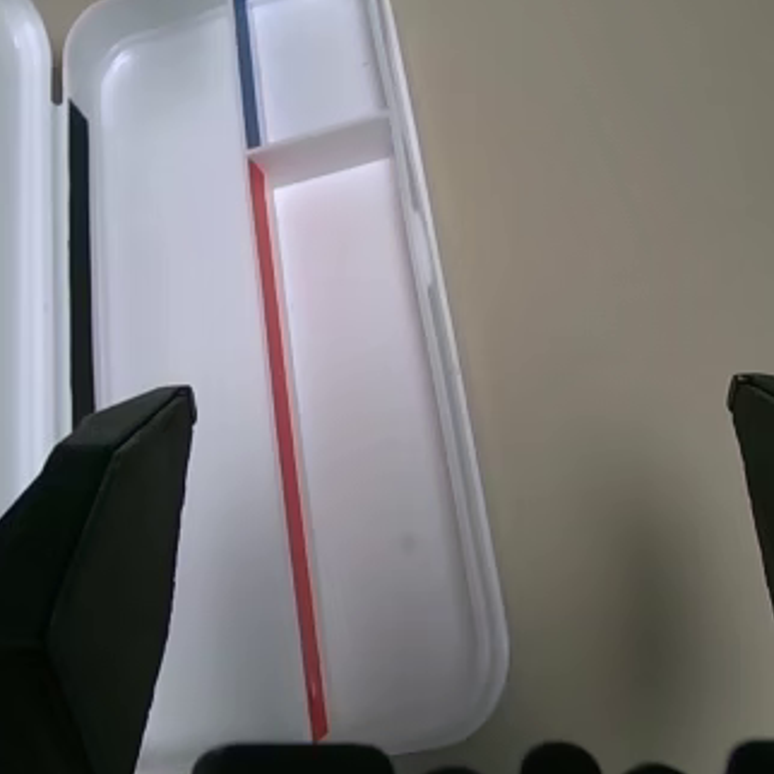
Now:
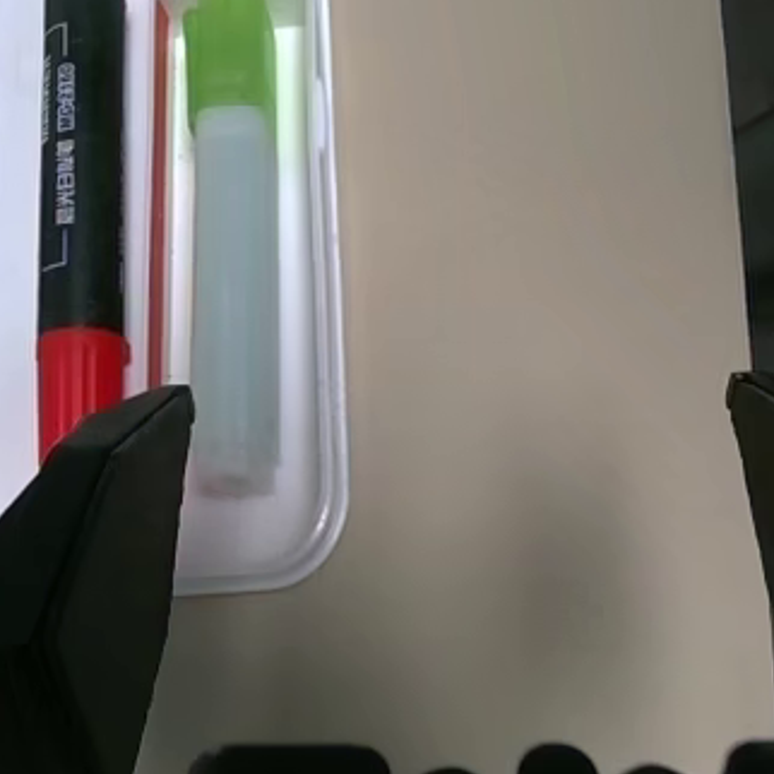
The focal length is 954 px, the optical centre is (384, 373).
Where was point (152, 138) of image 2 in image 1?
[263, 294]
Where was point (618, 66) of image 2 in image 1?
[722, 139]
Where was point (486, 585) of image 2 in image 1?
[665, 718]
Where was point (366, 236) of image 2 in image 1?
[486, 360]
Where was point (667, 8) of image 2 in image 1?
[764, 69]
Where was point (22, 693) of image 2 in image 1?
on the gripper
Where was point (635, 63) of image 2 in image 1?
[740, 133]
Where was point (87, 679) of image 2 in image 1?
on the gripper
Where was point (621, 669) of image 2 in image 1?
out of view
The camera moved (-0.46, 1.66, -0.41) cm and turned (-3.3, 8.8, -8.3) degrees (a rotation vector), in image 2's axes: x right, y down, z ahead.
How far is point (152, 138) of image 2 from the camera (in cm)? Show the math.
Match in image 1: (263, 294)
Lens distortion: small
With the camera's turn undone = (263, 294) rotated by (3.3, -8.8, 8.3) degrees = (126, 207)
Shift in y = 207 - 138 = 69 px
Pixels from centre = 207 - 373 = -166 px
Depth = (focal length · move down - pixels from centre · move ahead) / shift = (954 · 1.66 - (-166) · (-0.41)) / 69 = (1583.64 - 68.06) / 69 = 1515.58 / 69 = 22.0 cm
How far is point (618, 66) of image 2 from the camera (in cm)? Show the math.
Match in image 1: (722, 139)
Lens distortion: small
With the camera's turn undone = (722, 139) rotated by (3.3, -8.8, 8.3) degrees = (601, 131)
Shift in y = 131 - 66 = 65 px
Pixels from centre = 131 - 373 = -242 px
Depth = (focal length · move down - pixels from centre · move ahead) / shift = (954 · 1.66 - (-242) · (-0.41)) / 65 = (1583.64 - 99.22) / 65 = 1484.42 / 65 = 22.8 cm
